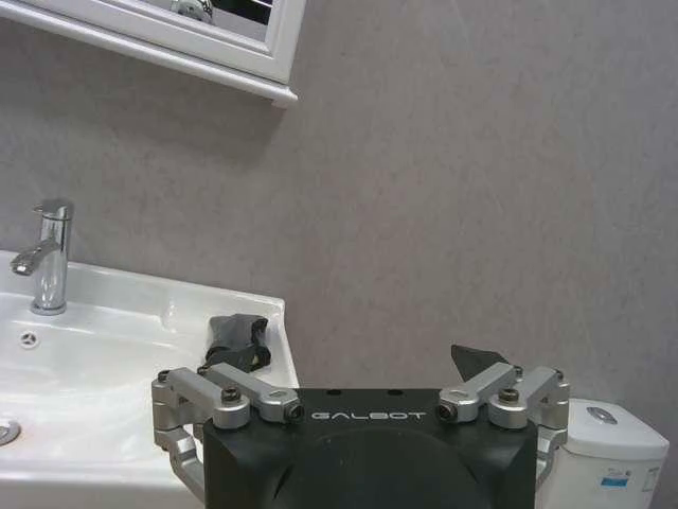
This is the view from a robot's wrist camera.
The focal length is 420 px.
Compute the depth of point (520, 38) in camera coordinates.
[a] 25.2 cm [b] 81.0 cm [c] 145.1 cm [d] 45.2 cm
b
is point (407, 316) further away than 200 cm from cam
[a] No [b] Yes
a
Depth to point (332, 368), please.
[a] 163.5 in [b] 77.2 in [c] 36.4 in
c
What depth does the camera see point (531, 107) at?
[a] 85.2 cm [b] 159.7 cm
a
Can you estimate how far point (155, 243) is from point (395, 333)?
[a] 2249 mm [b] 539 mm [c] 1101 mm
b
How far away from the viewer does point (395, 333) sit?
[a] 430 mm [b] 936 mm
b
